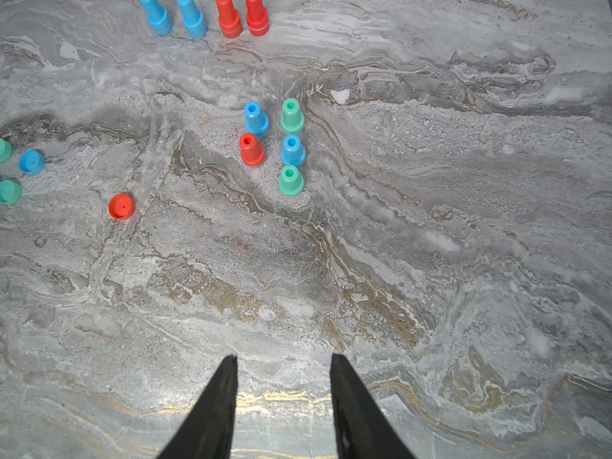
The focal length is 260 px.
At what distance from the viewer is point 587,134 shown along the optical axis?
0.279 meters

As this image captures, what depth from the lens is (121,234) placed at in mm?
268

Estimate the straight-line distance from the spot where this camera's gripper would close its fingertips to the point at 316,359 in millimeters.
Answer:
166

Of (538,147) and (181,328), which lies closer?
(181,328)

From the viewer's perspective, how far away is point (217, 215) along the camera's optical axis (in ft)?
0.888

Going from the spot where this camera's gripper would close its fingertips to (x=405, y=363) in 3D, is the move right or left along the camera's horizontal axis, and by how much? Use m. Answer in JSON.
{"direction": "right", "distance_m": 0.097}

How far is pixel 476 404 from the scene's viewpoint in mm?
240

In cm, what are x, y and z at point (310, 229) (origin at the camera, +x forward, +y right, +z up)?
(26.7, 0.3, 0.0)

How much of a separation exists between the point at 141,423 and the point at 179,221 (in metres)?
0.186

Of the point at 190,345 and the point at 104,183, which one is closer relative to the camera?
the point at 190,345

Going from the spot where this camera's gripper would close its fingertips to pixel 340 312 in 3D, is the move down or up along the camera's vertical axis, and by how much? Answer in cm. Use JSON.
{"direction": "down", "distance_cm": 2.6}

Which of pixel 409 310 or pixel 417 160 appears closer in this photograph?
pixel 409 310

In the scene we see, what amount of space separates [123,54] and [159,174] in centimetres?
16.6

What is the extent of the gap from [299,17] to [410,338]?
1.171ft

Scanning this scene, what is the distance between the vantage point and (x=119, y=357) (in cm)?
24.8

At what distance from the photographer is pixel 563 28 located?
299mm

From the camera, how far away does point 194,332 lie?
9.90 inches

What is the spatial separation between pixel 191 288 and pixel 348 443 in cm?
22.1

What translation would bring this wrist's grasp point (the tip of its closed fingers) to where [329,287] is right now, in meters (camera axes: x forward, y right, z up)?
(0.162, 0.029, -0.004)

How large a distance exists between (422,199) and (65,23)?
500 mm

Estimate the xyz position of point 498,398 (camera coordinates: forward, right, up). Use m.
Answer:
(0.241, 0.166, -0.137)

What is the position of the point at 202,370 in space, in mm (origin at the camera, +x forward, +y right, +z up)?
(246, -101, -128)

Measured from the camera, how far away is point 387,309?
0.832ft

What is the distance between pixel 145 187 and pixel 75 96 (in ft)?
0.510

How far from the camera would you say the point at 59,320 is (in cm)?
25.4
